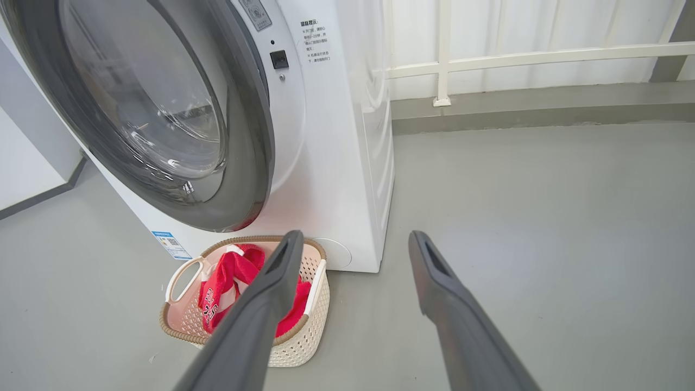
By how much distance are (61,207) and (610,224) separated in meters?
2.047

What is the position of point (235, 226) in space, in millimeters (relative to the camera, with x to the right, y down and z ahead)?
(-190, 56, 461)

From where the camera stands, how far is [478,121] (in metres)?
1.122

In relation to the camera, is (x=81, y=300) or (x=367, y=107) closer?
(x=367, y=107)

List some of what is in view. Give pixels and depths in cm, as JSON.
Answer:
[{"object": "white railing", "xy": [543, 56], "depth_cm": 106.0}]

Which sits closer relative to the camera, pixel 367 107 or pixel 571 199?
pixel 367 107

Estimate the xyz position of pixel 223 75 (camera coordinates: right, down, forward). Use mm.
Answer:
(-130, -126, 283)

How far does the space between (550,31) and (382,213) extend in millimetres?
1095

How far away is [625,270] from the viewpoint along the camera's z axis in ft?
1.665

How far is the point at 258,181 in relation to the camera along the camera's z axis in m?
0.366

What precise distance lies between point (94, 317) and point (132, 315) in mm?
119

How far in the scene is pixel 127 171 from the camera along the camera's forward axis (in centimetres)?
51.8

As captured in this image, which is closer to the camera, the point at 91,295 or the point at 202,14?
the point at 202,14

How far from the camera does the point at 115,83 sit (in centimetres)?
47.3

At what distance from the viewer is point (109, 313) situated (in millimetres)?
682

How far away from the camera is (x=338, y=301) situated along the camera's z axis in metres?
0.580

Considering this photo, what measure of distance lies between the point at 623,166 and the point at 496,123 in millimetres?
457

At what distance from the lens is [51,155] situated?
4.207ft
